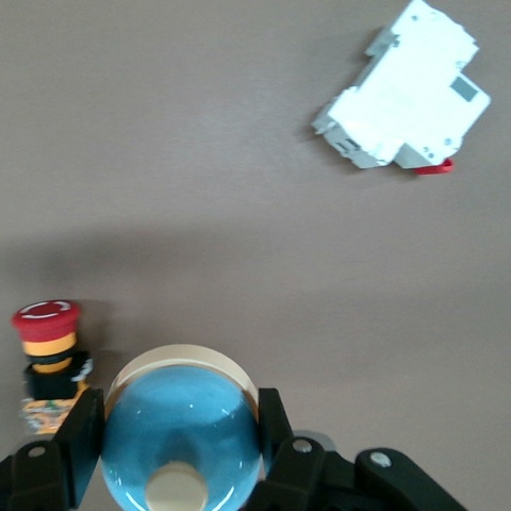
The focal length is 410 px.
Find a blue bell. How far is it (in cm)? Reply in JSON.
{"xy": [180, 431], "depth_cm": 12.3}
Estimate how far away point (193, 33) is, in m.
0.240
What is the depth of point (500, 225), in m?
0.258
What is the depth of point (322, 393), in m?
0.275
